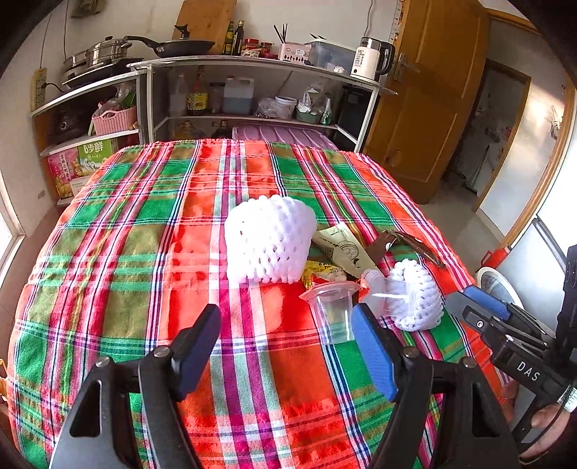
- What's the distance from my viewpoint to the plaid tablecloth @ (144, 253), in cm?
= 17.9
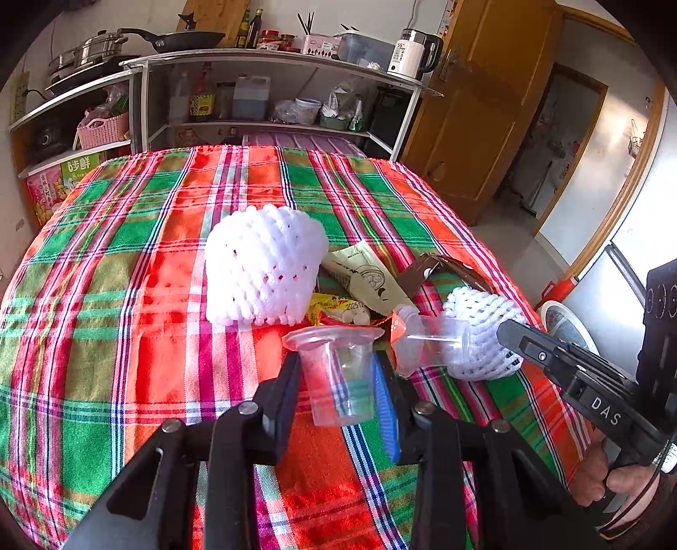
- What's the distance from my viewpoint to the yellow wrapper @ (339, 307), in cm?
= 15.7
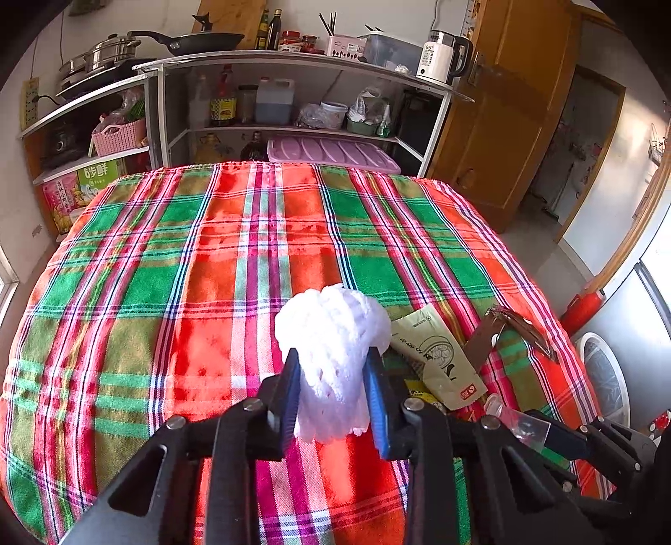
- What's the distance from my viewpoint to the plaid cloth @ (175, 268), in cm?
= 17.9
